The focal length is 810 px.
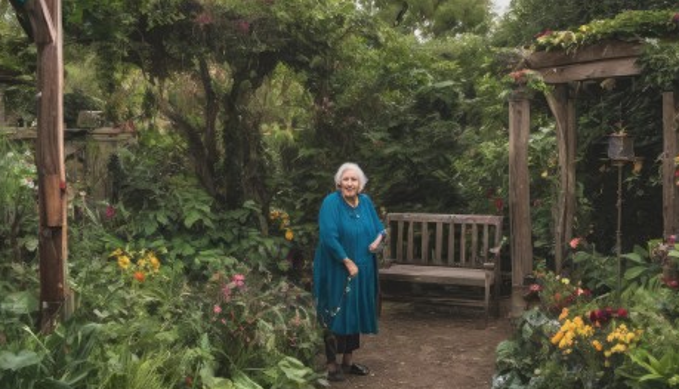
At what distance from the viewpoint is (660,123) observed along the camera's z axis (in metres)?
8.52

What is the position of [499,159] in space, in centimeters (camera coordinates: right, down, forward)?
(179, -40, 918)

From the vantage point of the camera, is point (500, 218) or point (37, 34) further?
point (500, 218)

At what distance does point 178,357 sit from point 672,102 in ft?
14.1

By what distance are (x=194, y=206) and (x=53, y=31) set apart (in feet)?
13.3

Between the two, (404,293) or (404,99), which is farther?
(404,99)

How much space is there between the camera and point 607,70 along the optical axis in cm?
692

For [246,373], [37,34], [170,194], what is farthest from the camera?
[170,194]

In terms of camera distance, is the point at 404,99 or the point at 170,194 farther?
the point at 404,99

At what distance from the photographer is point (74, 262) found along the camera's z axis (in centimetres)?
582

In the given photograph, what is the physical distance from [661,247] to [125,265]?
3950 millimetres

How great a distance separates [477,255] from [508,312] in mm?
683

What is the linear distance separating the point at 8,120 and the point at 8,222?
11.0ft

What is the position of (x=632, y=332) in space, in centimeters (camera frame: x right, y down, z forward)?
(171, 80, 479)

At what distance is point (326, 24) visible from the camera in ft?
28.1

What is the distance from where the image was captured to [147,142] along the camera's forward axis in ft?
28.9

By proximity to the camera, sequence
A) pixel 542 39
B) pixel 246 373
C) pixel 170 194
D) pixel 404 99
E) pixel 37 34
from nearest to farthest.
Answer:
pixel 37 34 → pixel 246 373 → pixel 542 39 → pixel 170 194 → pixel 404 99

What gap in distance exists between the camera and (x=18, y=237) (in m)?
5.77

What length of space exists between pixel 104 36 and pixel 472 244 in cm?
430

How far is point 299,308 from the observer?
614 cm

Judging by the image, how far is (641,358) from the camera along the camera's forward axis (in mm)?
4446

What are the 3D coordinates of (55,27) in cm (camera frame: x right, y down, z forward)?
(-151, -89, 430)

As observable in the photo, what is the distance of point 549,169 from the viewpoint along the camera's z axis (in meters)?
8.79
